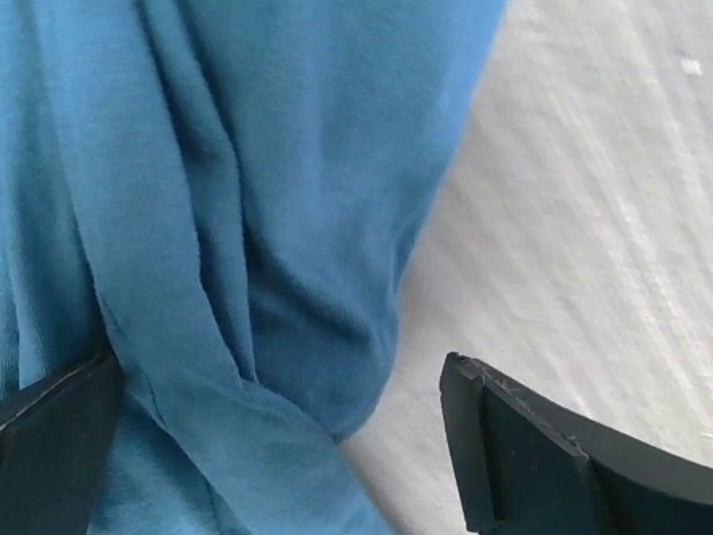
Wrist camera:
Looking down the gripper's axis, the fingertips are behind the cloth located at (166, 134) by 0.023 meters.
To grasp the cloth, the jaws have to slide left.
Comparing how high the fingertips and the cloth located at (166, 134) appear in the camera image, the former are lower.
